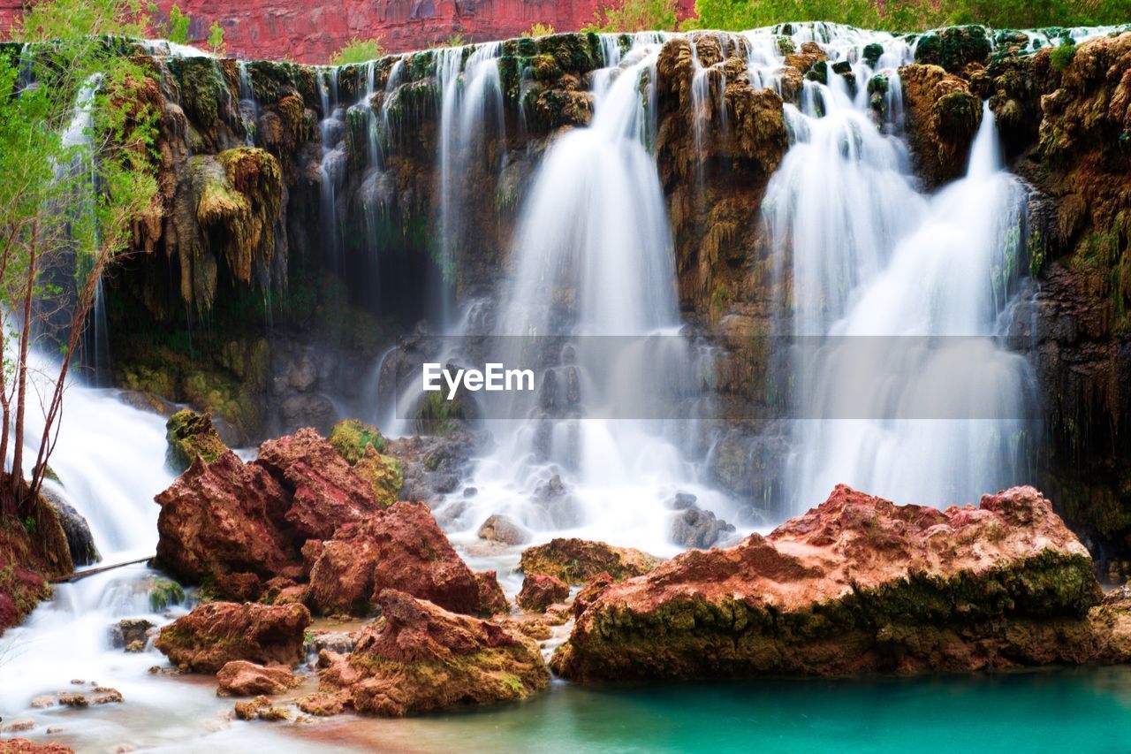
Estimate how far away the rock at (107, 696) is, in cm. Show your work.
Opposite edges: (89, 699), (123, 696)
Actual size ≈ 30.8 cm
Apparent size = sqrt((123 - 89)^2 + (699 - 696)^2) = 34 px
Focal length ≈ 1100 px
Distance from the camera = focal length * actual size / apparent size = 1100 * 30.8 / 34 = 996.5 cm
